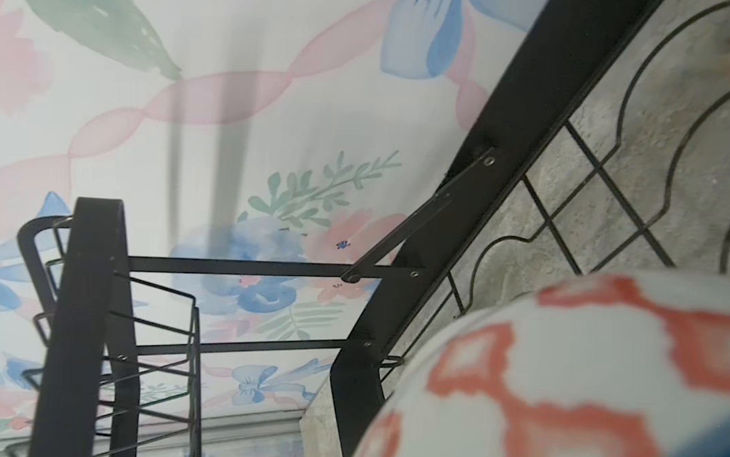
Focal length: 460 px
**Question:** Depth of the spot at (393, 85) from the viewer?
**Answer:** Approximately 31 centimetres.

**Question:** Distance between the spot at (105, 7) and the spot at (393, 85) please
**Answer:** Approximately 17 centimetres.

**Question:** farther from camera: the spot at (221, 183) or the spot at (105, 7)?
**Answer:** The spot at (221, 183).

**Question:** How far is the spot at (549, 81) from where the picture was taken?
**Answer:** Approximately 22 centimetres.

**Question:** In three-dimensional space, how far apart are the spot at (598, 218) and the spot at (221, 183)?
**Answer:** Approximately 25 centimetres.

